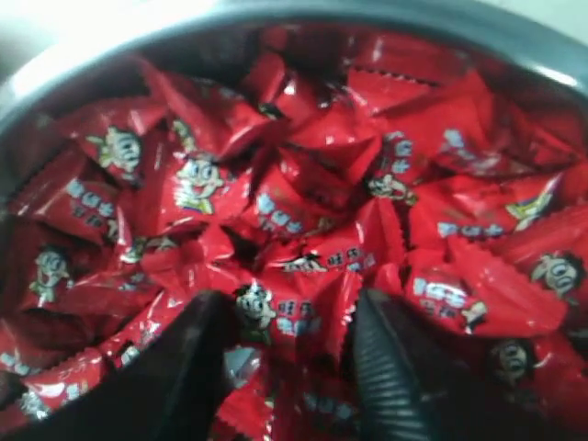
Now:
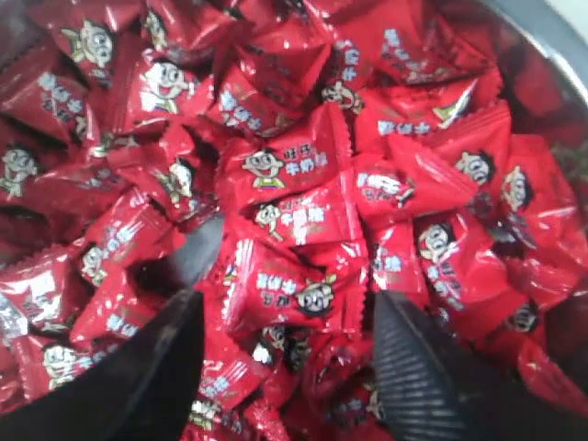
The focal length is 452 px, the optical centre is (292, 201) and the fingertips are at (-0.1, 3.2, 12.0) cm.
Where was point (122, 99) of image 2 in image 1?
[154, 201]
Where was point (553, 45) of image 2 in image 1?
out of view
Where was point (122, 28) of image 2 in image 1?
[149, 132]
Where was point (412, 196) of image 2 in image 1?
[483, 320]
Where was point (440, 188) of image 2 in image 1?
[518, 312]
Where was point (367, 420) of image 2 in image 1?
out of view
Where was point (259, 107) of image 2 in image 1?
[300, 212]
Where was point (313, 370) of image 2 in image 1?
out of view
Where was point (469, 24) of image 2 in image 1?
[553, 111]
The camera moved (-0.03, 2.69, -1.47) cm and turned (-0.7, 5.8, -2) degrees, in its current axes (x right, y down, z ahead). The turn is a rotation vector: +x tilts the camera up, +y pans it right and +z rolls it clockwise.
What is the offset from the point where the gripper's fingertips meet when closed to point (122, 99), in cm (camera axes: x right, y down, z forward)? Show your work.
In image 1: (154, 201)
Lens distortion: small
With the camera's turn undone = (154, 201) rotated by (0.7, -5.8, 2) degrees = (102, 190)
Parallax in y = 190 - 99 = 91 px
Pixels from centre = 190 - 201 = -11 px
Depth = (focal length * move down - pixels from centre * move ahead) / parallax = (452 * 2.69 - (-11) * (-1.47)) / 91 = (1215.88 - 16.17) / 91 = 1199.71 / 91 = 13.2 cm
Right of the camera = (x - centre x) * depth / focal length = (122 - 292) * 13.2 / 452 = -5.0 cm
Down from the camera = (y - centre y) * depth / focal length = (99 - 201) * 13.2 / 452 = -3.0 cm
From the fingertips = (right, down, depth) - fingertips = (-5.0, -3.0, 13.2) - (-0.1, 3.2, 12.0) = (-4.9, -6.2, 1.2) cm
Is that point where the fingertips would close? no
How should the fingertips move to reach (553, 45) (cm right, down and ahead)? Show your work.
In image 1: out of view, so can't triangulate
Depth by eye: about 10.4 cm
Right of the camera = (x - centre x) * depth / focal length = (553 - 292) * 10.4 / 452 = 6.0 cm
Down from the camera = (y - centre y) * depth / focal length = (45 - 201) * 10.4 / 452 = -3.6 cm
From the fingertips = (right, down, depth) - fingertips = (6.0, -3.6, 10.4) - (-0.1, 3.2, 12.0) = (6.1, -6.8, -1.6) cm
Is that point where the fingertips would close? no
